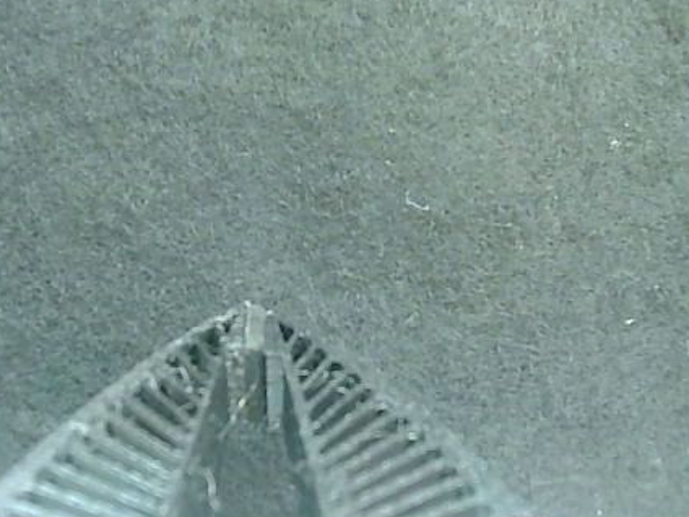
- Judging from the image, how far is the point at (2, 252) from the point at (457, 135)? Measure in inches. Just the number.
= 3.5
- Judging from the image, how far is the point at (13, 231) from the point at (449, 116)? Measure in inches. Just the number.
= 3.4
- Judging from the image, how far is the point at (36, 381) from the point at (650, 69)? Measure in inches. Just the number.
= 5.1
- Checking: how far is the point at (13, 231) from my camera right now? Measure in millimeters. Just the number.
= 137
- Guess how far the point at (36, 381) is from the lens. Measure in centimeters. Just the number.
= 13.5
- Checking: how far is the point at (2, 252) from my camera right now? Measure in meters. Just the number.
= 0.137
